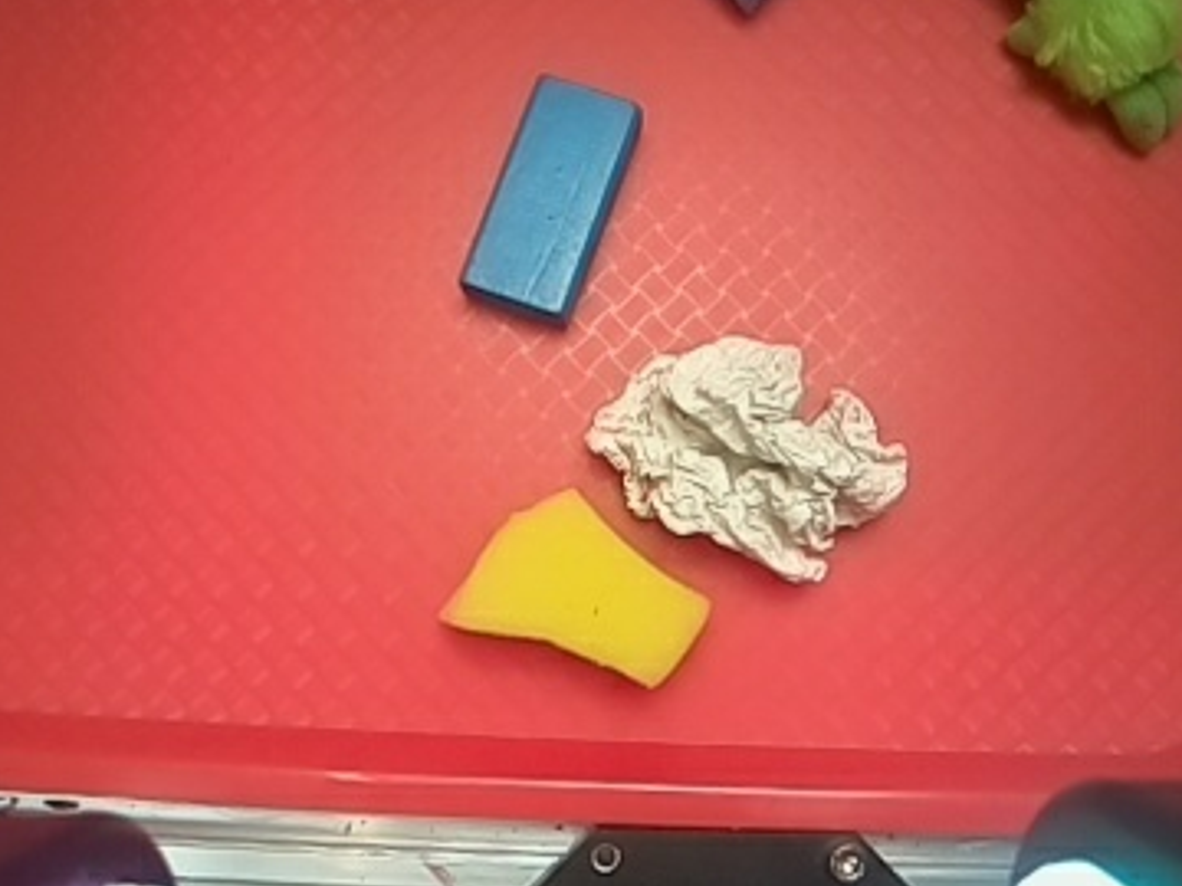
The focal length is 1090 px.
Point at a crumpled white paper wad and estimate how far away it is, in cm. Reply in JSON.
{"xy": [746, 457], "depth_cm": 28.7}
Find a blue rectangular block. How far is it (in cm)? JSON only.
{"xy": [553, 191], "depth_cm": 29.8}
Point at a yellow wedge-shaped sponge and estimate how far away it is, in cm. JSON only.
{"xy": [576, 595], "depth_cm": 28.8}
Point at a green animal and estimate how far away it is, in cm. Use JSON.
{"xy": [1098, 4], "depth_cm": 28.5}
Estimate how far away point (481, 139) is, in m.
0.312
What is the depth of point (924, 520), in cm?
29.9
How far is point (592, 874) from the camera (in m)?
0.276
